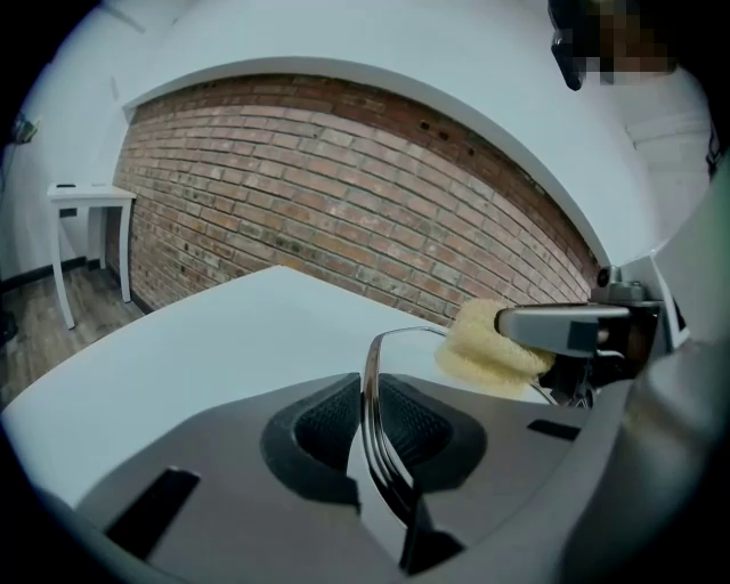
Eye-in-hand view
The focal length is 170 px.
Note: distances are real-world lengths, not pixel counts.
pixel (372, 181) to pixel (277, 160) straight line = 352 mm.
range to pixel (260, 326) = 207 mm.
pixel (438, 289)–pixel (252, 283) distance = 576 mm.
